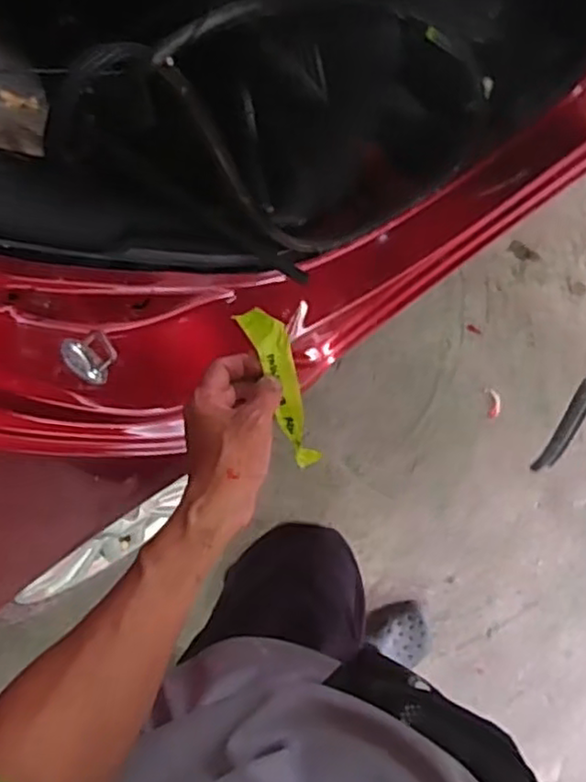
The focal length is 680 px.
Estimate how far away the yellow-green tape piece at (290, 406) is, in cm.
58.5
